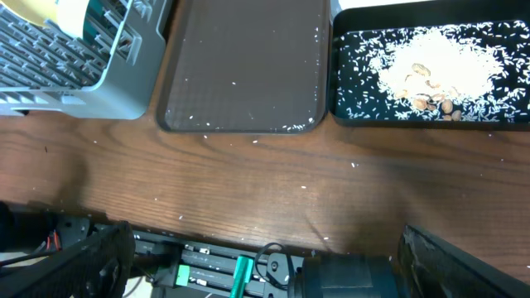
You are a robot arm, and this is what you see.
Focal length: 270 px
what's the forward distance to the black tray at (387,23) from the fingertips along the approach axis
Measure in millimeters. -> 382 millimeters along the approach axis.
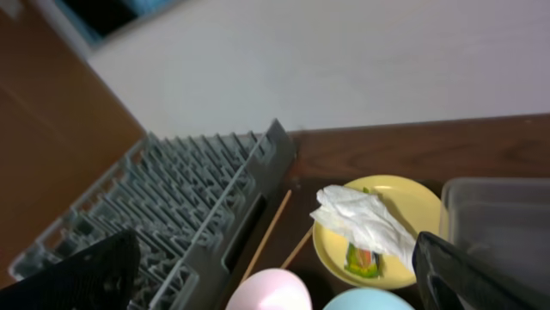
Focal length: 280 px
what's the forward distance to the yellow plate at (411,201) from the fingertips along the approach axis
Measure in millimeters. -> 275 millimeters along the approach axis.
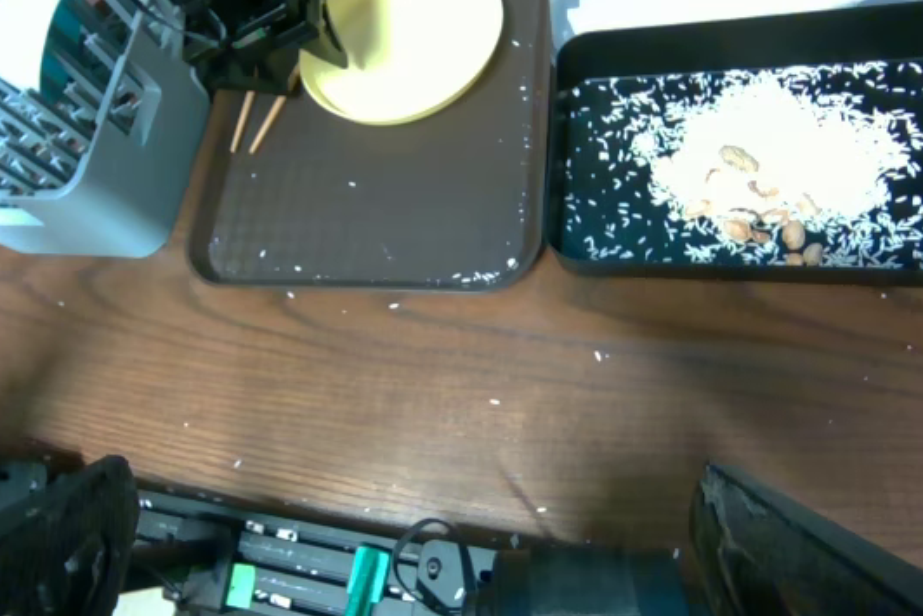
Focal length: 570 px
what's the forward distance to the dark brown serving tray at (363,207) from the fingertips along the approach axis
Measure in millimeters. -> 378 millimeters along the approach axis.
